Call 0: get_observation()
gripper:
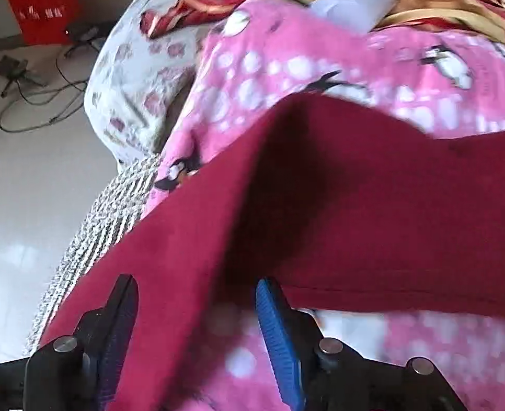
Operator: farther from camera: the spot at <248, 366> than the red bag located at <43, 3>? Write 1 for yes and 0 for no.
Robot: 0
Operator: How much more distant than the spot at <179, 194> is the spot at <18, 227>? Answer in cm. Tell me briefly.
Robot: Roughly 55.1 centimetres farther from the camera.
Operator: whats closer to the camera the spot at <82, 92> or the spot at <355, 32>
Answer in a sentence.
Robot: The spot at <355, 32> is nearer.
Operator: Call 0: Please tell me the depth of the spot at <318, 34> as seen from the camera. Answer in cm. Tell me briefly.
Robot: Maybe 21.1 centimetres.
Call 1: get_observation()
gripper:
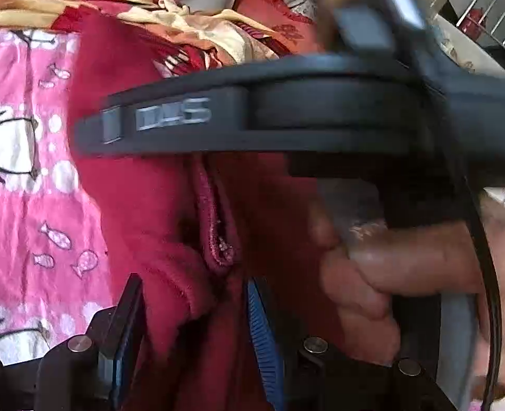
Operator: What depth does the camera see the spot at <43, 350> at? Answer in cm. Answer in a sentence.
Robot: Its depth is about 13.2 centimetres.
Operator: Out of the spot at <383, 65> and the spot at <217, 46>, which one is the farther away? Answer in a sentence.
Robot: The farther one is the spot at <217, 46>.
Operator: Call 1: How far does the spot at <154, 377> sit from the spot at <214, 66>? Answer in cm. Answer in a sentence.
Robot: My estimate is 31.4 centimetres.
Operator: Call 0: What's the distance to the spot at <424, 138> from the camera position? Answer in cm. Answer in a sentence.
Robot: That's 16.2 centimetres.
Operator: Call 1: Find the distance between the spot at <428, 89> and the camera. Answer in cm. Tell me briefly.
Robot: Depth: 6.1 centimetres.
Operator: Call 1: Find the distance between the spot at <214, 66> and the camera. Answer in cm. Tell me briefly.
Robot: 32.5 centimetres, roughly.
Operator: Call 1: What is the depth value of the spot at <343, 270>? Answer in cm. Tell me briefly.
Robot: Somewhere near 10.5 centimetres.
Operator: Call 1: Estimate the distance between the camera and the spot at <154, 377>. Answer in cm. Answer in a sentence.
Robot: The camera is 8.6 centimetres from the spot at <154, 377>.
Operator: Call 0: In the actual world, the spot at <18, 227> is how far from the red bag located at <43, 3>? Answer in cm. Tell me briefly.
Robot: About 89.5 centimetres apart.
